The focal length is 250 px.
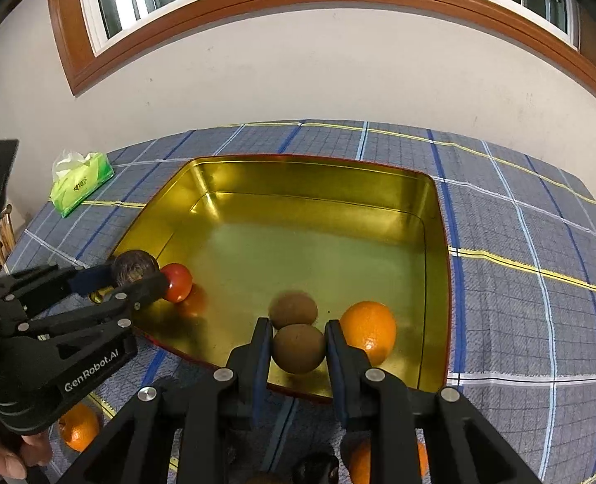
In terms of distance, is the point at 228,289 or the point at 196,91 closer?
the point at 228,289

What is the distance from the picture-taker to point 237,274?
197 millimetres

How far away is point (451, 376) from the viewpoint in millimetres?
125

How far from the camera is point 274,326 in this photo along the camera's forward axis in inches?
4.61

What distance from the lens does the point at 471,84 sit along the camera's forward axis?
1.130 ft

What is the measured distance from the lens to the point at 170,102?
52.0 centimetres

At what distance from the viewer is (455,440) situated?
0.041 meters

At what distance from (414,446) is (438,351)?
0.259 ft

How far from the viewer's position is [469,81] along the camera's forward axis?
340 mm

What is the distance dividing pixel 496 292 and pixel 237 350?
0.650 ft

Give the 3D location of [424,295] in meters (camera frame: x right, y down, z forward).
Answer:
(0.093, 0.038, 0.166)

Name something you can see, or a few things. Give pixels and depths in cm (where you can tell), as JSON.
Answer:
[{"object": "dark fruit", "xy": [315, 473], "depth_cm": 8.6}, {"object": "checked tablecloth", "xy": [526, 238]}, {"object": "gold tray", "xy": [233, 176], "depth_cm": 24.8}, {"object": "red tomato", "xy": [177, 282], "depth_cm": 17.3}, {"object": "green tissue pack", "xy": [82, 182]}, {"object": "orange", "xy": [368, 331], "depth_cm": 12.4}]

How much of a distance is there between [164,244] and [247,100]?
418 millimetres

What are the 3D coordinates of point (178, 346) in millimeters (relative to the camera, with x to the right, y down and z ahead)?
(-87, 75, 159)

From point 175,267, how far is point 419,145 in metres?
0.341

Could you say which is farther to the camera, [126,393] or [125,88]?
[125,88]

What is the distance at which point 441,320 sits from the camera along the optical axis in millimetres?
117

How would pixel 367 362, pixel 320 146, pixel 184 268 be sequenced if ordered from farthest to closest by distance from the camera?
pixel 320 146 > pixel 184 268 > pixel 367 362
